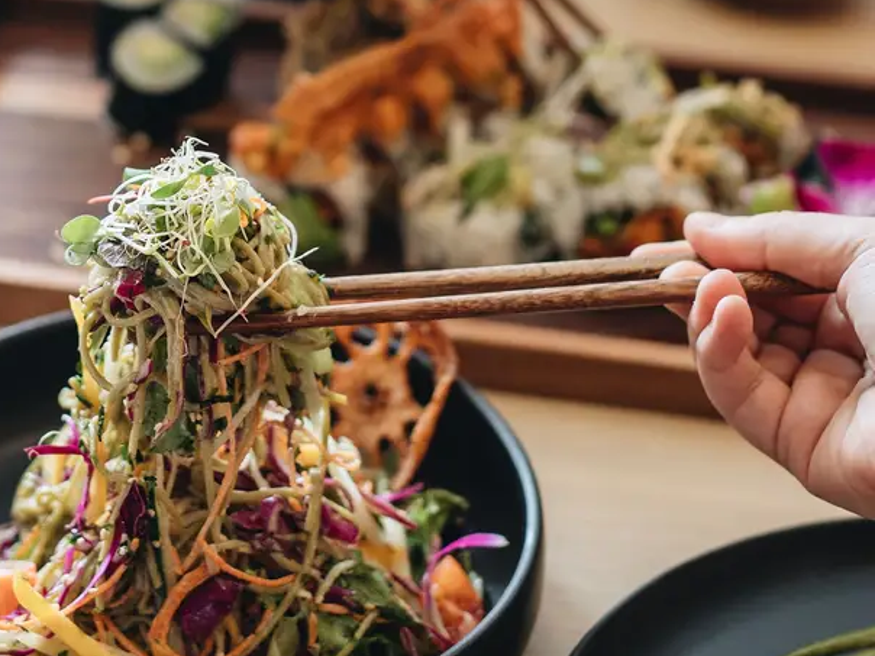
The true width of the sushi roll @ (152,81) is 3 centimetres.
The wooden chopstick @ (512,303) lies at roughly 56 centimetres from the camera.
